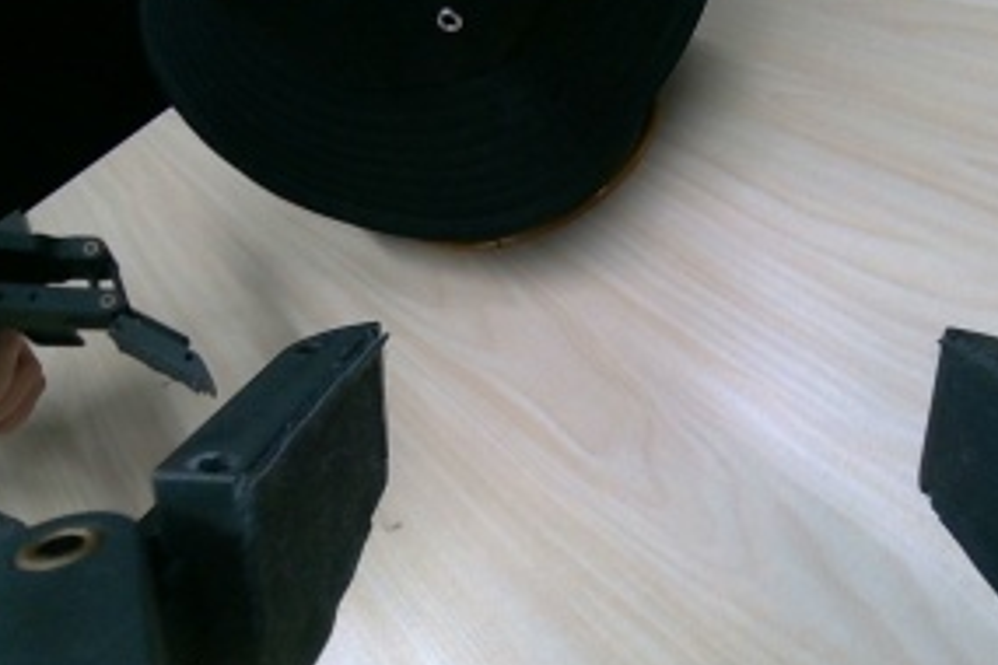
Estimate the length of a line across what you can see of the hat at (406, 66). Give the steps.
Physical size ~ 23.1 cm
Edge pixels: (155, 66), (670, 66)
Apparent size = 670 - 155 = 515 px
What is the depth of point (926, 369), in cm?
26.4
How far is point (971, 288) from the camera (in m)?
0.276
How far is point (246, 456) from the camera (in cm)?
6.6
